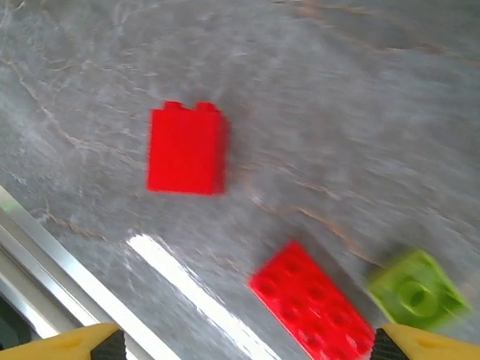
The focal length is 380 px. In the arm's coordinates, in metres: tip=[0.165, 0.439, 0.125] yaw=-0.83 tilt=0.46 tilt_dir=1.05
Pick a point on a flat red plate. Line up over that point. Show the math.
Flat red plate: pixel (324, 310)
Spot straight below the gripper: (275, 270)
Offset right in the image ≈ 0.023 m
Offset up in the image ≈ -0.019 m
Image right, in the arm's axes = (cos(yaw), sin(yaw)) = (cos(-0.83), sin(-0.83)) = (0.675, -0.738)
Image up, in the arm's axes = (-sin(yaw), cos(yaw)) = (0.738, 0.675)
Move = offset right · image right + offset up · image up = 0.023 · (0.675, -0.738) + (-0.019) · (0.738, 0.675) = (0.002, -0.030) m
Target = tip + move = (0.165, 0.439) + (0.002, -0.030) = (0.167, 0.409) m
Distance to move = √(0.002² + (-0.030)²) = 0.030 m
Lined up already (within 0.02 m)? 0.030 ≥ 0.02, so no
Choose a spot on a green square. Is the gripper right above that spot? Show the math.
Green square: pixel (416, 294)
Spot straight below the gripper: (275, 270)
Offset right in the image ≈ 0.063 m
Offset up in the image ≈ -0.009 m
Image right, in the arm's axes = (cos(yaw), sin(yaw)) = (cos(-0.83), sin(-0.83)) = (0.675, -0.738)
Image up, in the arm's axes = (-sin(yaw), cos(yaw)) = (0.738, 0.675)
Move = offset right · image right + offset up · image up = 0.063 · (0.675, -0.738) + (-0.009) · (0.738, 0.675) = (0.036, -0.053) m
Target = tip + move = (0.165, 0.439) + (0.036, -0.053) = (0.201, 0.386) m
Distance to move = √(0.036² + (-0.053)²) = 0.064 m
Lined up (within 0.02 m)? 0.064 ≥ 0.02, so no
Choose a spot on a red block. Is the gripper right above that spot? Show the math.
Red block: pixel (187, 149)
Spot straight below the gripper: (275, 270)
Offset right in the image ≈ -0.039 m
Offset up in the image ≈ 0.057 m
Image right, in the arm's axes = (cos(yaw), sin(yaw)) = (cos(-0.83), sin(-0.83)) = (0.675, -0.738)
Image up, in the arm's axes = (-sin(yaw), cos(yaw)) = (0.738, 0.675)
Move = offset right · image right + offset up · image up = -0.039 · (0.675, -0.738) + 0.057 · (0.738, 0.675) = (0.016, 0.067) m
Target = tip + move = (0.165, 0.439) + (0.016, 0.067) = (0.181, 0.506) m
Distance to move = √(0.016² + 0.067²) = 0.069 m
Lined up (within 0.02 m)? 0.069 ≥ 0.02, so no
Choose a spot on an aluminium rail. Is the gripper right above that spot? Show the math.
Aluminium rail: pixel (23, 251)
Spot straight below the gripper: (275, 270)
Offset right in the image ≈ -0.148 m
Offset up in the image ≈ 0.004 m
Image right, in the arm's axes = (cos(yaw), sin(yaw)) = (cos(-0.83), sin(-0.83)) = (0.675, -0.738)
Image up, in the arm's axes = (-sin(yaw), cos(yaw)) = (0.738, 0.675)
Move = offset right · image right + offset up · image up = -0.148 · (0.675, -0.738) + 0.004 · (0.738, 0.675) = (-0.097, 0.112) m
Target = tip + move = (0.165, 0.439) + (-0.097, 0.112) = (0.068, 0.551) m
Distance to move = √((-0.097)² + 0.112²) = 0.148 m
Lined up (within 0.02 m)? 0.148 ≥ 0.02, so no
